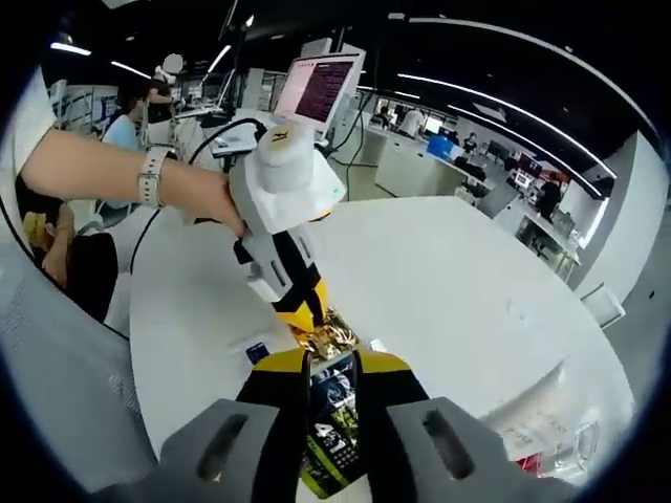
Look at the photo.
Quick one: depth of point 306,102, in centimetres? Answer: ~48.4 centimetres
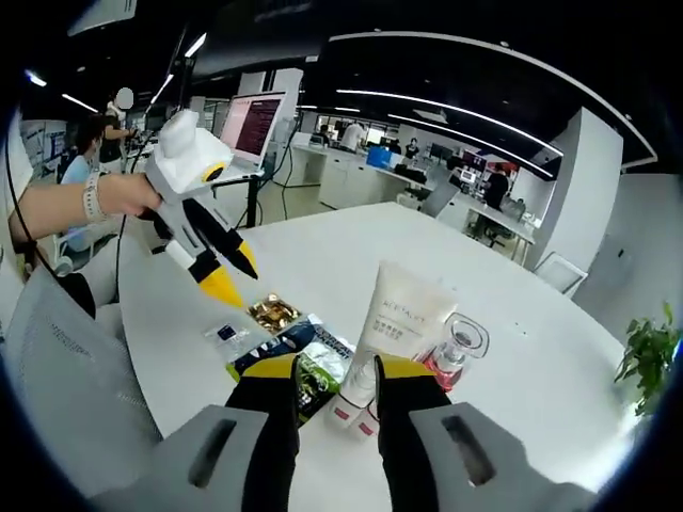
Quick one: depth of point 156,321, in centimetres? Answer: ~24.5 centimetres
